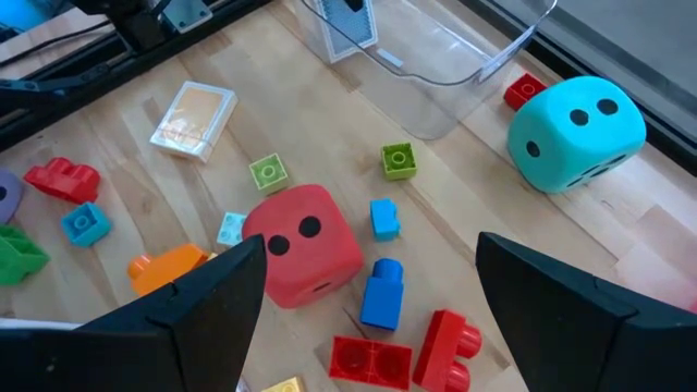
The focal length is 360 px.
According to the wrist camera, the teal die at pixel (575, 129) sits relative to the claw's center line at 0.3cm up.
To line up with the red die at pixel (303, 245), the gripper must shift left.
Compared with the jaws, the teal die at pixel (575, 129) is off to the right.
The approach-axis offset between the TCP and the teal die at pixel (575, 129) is 20.2cm.
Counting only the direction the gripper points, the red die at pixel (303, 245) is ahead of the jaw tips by 14.6cm.
